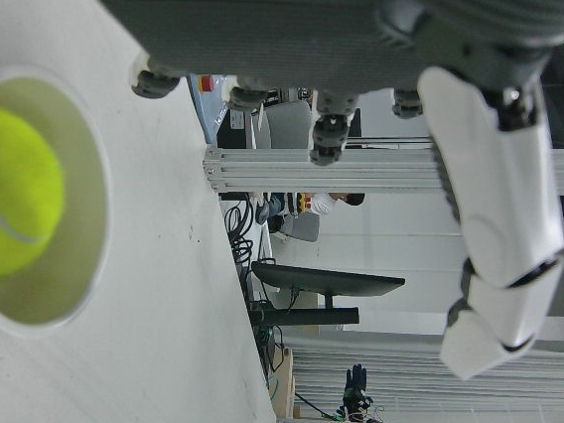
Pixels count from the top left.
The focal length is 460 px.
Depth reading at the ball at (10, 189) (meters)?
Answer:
0.207 m
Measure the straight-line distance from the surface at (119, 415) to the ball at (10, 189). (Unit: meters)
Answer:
0.273 m
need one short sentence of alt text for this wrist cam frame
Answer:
A robot hand reaches over a white table beside a pale bowl holding a yellow-green tennis ball.
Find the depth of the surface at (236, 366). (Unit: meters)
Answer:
0.849 m
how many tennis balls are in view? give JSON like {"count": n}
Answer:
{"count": 1}
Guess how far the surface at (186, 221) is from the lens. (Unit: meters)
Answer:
0.566 m
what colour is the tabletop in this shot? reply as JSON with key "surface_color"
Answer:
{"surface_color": "white"}
